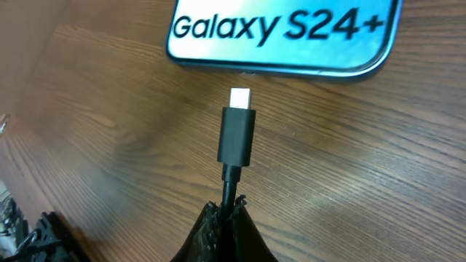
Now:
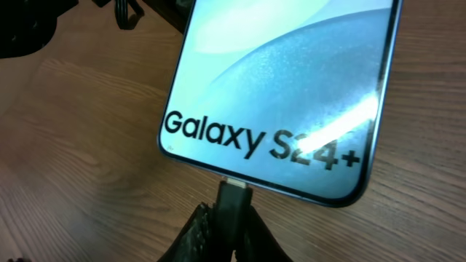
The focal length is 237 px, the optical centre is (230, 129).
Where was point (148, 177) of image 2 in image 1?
[163, 137]
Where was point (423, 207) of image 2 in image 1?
[447, 159]
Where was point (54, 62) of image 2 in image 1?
[67, 28]
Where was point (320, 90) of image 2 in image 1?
out of view
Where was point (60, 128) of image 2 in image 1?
[78, 93]
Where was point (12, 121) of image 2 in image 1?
[33, 89]
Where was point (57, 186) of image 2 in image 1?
[79, 148]
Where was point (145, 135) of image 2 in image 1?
[159, 96]
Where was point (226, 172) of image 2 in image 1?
moved
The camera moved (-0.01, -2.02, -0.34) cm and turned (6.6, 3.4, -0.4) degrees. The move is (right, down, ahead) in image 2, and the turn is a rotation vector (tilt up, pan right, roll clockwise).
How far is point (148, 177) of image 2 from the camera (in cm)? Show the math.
Same point in image 1: (163, 137)
Lens distortion: small
With the camera's turn undone = (163, 137) rotated by (-6.6, -3.4, 0.4) degrees = (147, 164)
Shift in y = 164 - 177 = -13 px
Pixels from centre = 164 - 129 = 35 px
Depth = (focal length · move down - pixels from centre · move ahead) / shift = (237 · (-2.02) - 35 · (-0.34)) / (-13) = (-478.74 - (-11.9)) / (-13) = -466.84 / (-13) = 35.9 cm
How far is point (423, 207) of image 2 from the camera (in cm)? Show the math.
Same point in image 1: (447, 159)
Lens distortion: small
With the camera's turn undone = (447, 159) rotated by (-6.6, -3.4, 0.4) degrees = (426, 186)
Shift in y = 186 - 207 = -21 px
Pixels from centre = 186 - 129 = 57 px
Depth = (focal length · move down - pixels from centre · move ahead) / shift = (237 · (-2.02) - 57 · (-0.34)) / (-21) = (-478.74 - (-19.38)) / (-21) = -459.36 / (-21) = 21.9 cm
